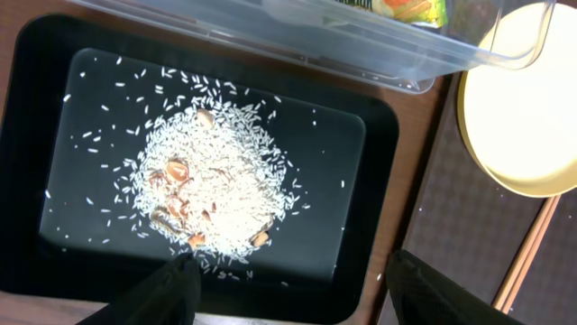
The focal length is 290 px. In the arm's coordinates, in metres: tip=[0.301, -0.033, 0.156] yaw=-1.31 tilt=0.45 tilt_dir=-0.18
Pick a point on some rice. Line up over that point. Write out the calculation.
Rice: pixel (212, 184)
Spot straight below the gripper: (251, 192)
Gap right in the image ≈ -0.032 m
Gap up in the image ≈ 0.008 m
Image right, in the arm's axes = (cos(yaw), sin(yaw)) = (cos(-1.31), sin(-1.31)) = (0.258, -0.966)
Image up, in the arm's axes = (-sin(yaw), cos(yaw)) = (0.966, 0.258)
Move = gap right × image right + gap up × image up = -0.032 × (0.258, -0.966) + 0.008 × (0.966, 0.258) = (-0.001, 0.033) m
Target = tip + move = (0.301, -0.033) + (-0.001, 0.033) = (0.300, 0.000) m
Length of the move = √((-0.001)² + 0.033²) = 0.033 m
Lined up already (within 0.02 m)? 0.033 ≥ 0.02, so no
